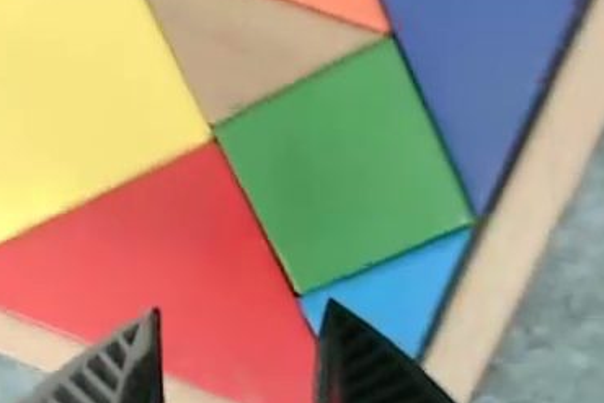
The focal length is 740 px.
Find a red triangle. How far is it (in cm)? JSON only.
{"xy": [160, 271], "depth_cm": 15.4}
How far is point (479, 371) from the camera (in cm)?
14.8
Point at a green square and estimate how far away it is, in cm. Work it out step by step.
Location: (350, 160)
Endpoints: (301, 80), (384, 260)
Size in pixels = sqrt((384 - 301)^2 + (260 - 80)^2) = 198 px
True size: about 3.8 cm
Distance = focal length * true size / size in pixels = 740 * 3.8 / 198 = 14.2 cm
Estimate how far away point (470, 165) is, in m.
0.137
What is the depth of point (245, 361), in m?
0.154
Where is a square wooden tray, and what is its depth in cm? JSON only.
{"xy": [549, 144], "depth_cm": 13.4}
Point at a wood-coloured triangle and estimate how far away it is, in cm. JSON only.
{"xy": [242, 35], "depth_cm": 13.7}
